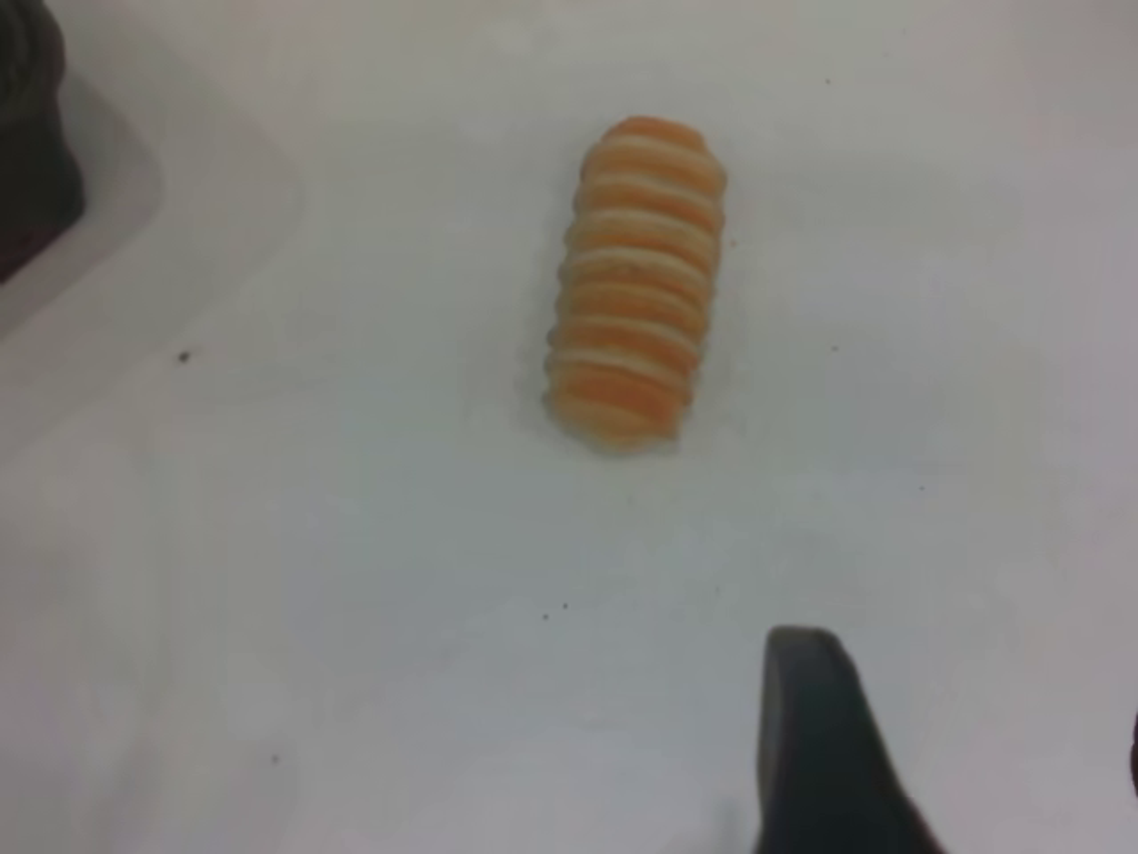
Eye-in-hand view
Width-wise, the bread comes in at 6.3 centimeters.
